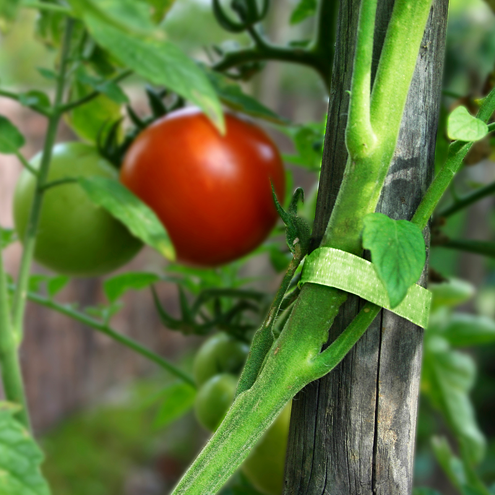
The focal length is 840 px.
the ripe red tomato at (206, 184) width, estimated (mm): 73
the plant branch at (111, 334) real width (mm): 4
greater camera distance (the thick green plant stem at (39, 193), the plant branch at (111, 334)): plant branch
the green unripe tomato at (73, 216) grip opening (mm): 64
